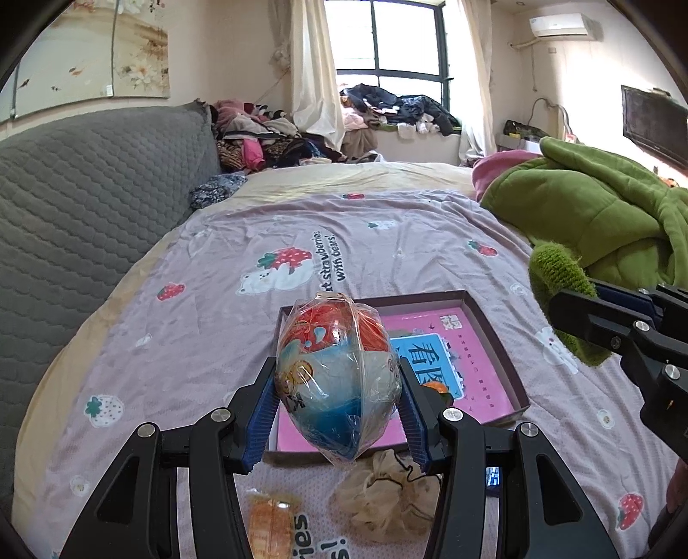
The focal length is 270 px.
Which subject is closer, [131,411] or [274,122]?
[131,411]

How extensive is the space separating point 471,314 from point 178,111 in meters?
1.662

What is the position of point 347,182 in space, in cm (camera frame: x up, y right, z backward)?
(48.4, 3.2, -107.4)

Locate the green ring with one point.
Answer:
(559,279)

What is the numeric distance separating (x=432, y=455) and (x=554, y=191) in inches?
28.80

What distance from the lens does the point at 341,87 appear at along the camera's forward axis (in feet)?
7.566

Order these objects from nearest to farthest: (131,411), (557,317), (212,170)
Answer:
1. (557,317)
2. (131,411)
3. (212,170)

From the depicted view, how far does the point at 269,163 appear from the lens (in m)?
1.568

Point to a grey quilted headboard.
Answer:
(86,206)

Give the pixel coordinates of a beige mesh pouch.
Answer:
[386, 494]

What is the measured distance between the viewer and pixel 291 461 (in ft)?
0.769

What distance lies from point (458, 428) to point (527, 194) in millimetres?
758

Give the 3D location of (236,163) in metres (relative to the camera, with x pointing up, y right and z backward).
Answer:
(0.818, -0.643, -1.417)

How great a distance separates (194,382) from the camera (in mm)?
312

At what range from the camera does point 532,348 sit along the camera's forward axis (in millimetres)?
320

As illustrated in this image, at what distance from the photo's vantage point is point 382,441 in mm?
252

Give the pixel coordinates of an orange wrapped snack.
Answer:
(271, 525)

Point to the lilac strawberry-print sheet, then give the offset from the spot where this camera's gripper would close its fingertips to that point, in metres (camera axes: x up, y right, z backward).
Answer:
(257, 326), offset (-0.015, -0.128, -0.270)

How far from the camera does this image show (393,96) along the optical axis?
2.311 m

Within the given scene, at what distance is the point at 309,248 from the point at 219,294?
0.221 m

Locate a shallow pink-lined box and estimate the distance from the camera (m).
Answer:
[481, 344], 0.340 m

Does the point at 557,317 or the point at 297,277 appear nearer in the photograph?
the point at 557,317

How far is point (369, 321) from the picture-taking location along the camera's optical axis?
10.1 cm
